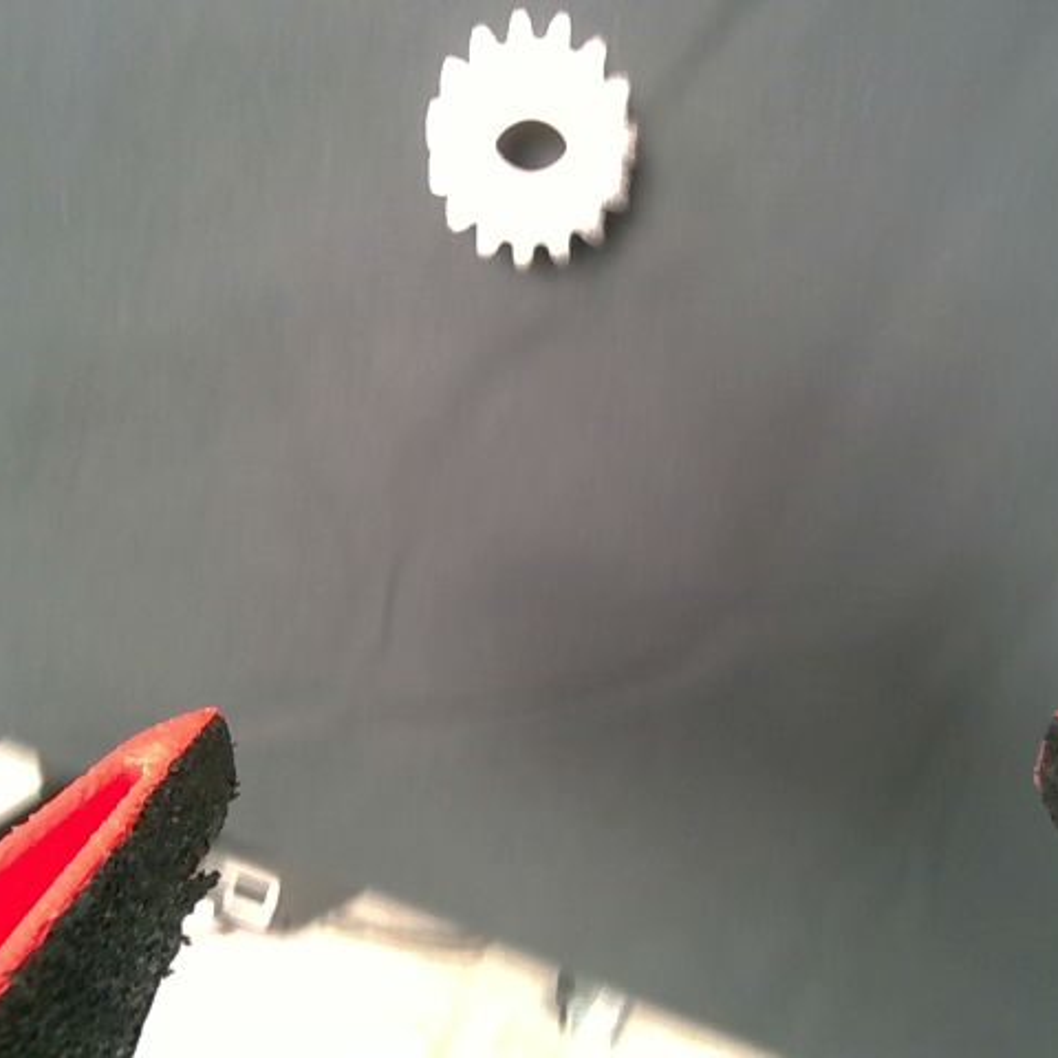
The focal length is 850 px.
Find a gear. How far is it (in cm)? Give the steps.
Location: (525, 78)
Endpoints: (429, 146), (633, 129)
Apparent size = sqrt((633 - 429)^2 + (146 - 129)^2) = 205 px
Physical size: about 4.0 cm
Depth = focal length * physical size / apparent size = 850 * 4.0 / 205 = 16.6 cm
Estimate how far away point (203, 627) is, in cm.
22.9
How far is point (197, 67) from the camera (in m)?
0.185
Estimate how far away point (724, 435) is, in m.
0.204
